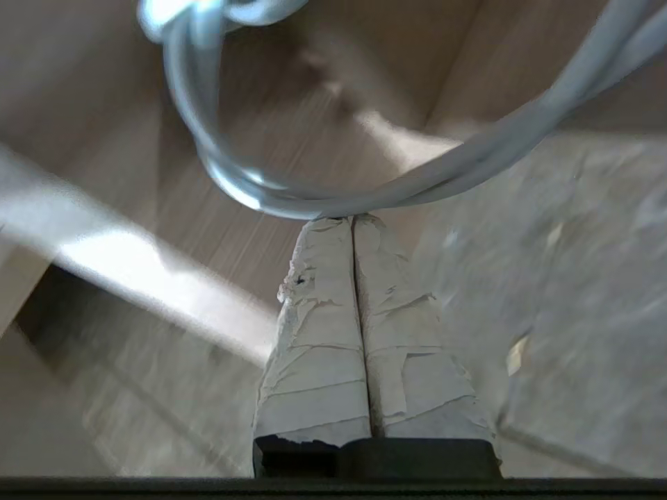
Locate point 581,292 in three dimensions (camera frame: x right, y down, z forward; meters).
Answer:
(0.115, 0.020, 0.213)

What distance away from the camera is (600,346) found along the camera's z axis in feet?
0.642

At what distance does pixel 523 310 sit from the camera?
8.90 inches

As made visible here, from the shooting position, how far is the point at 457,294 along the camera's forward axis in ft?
0.839

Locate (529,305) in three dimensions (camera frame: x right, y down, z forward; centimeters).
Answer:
(9.7, 2.8, 22.6)

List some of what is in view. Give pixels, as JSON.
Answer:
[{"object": "cord", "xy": [281, 202]}]

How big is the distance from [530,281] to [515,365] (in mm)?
45

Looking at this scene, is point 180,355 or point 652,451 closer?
point 652,451

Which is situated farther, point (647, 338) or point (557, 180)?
point (557, 180)

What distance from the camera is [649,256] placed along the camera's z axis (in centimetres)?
20.3

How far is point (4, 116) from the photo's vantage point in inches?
3.65

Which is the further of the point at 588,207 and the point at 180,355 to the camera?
the point at 180,355

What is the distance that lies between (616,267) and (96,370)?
51.5cm

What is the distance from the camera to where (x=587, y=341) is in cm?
20.0

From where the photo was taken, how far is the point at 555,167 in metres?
0.261

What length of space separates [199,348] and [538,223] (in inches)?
11.46

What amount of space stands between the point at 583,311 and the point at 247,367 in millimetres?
229

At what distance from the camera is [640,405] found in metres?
0.176
